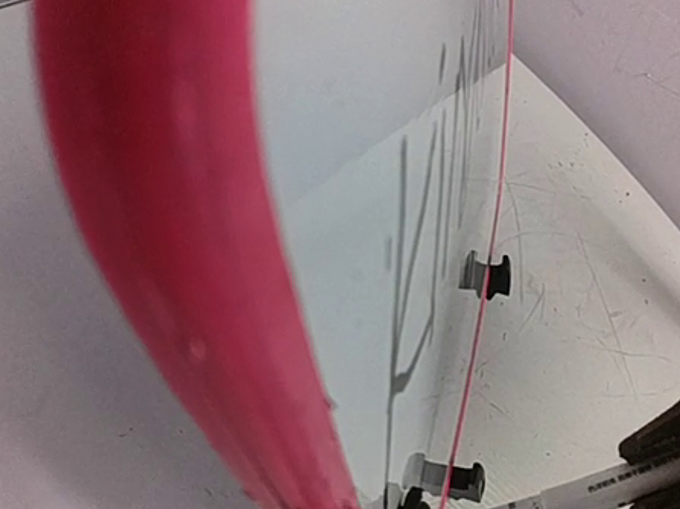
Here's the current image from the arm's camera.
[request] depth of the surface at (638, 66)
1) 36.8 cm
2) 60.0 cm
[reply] 2
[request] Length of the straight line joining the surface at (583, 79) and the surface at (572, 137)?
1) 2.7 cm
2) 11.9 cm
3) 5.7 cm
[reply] 2
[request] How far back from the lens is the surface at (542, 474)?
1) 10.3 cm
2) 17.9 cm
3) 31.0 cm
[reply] 3
